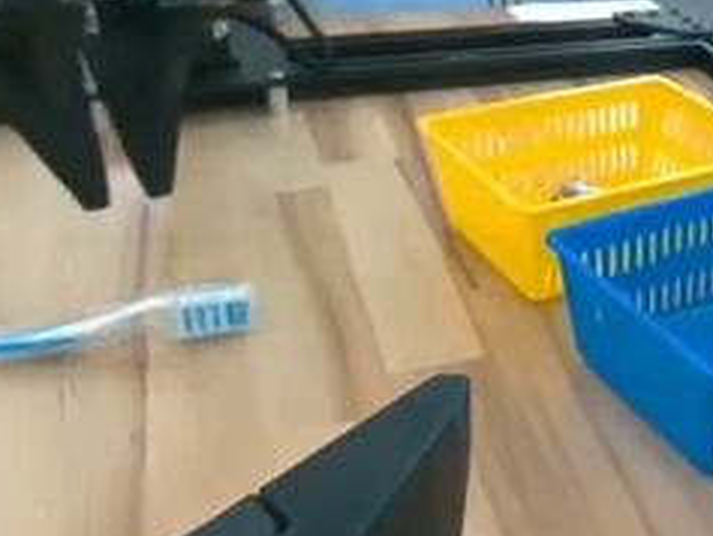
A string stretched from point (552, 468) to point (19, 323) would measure 9.6 in.
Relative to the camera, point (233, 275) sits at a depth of 19.1 in.
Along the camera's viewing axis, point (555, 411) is 14.9 in out.
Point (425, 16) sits 30.7 in from the camera.
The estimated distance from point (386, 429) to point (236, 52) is 24.0 in.
